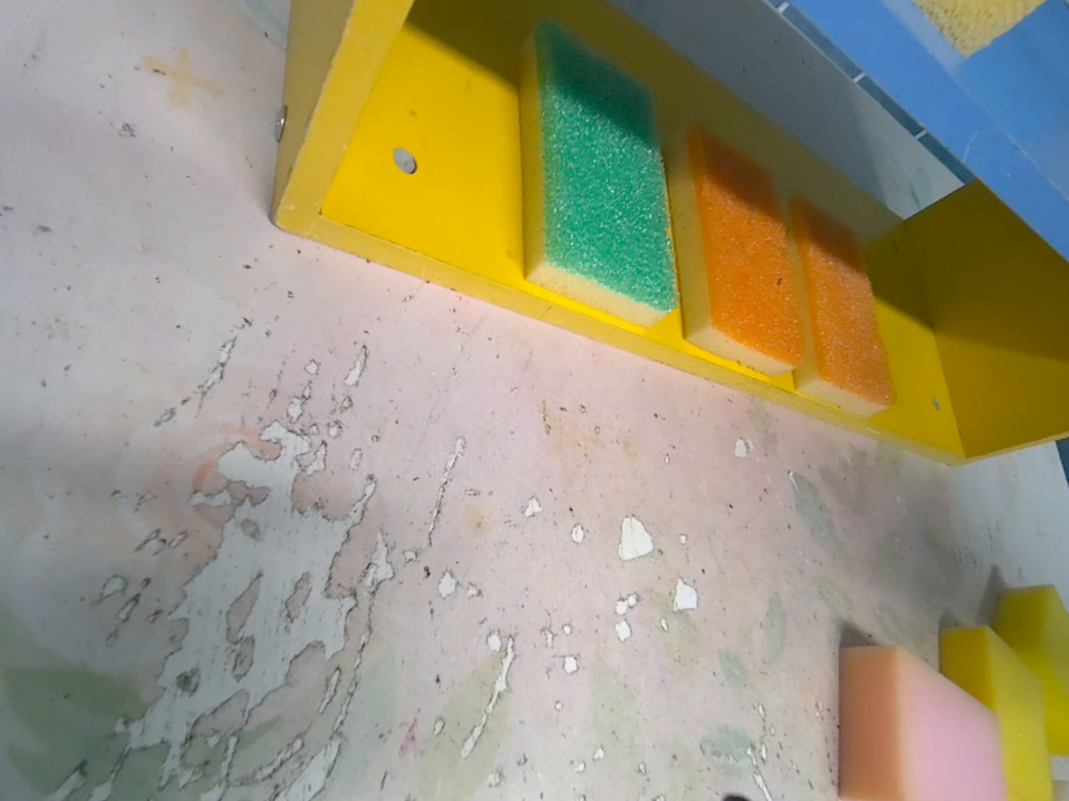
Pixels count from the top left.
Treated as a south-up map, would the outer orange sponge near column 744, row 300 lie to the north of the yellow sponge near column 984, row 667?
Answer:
No.
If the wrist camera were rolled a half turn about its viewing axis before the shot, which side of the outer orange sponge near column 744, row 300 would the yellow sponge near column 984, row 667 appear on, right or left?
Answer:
Left.
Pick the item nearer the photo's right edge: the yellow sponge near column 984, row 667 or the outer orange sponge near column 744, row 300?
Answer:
The yellow sponge.
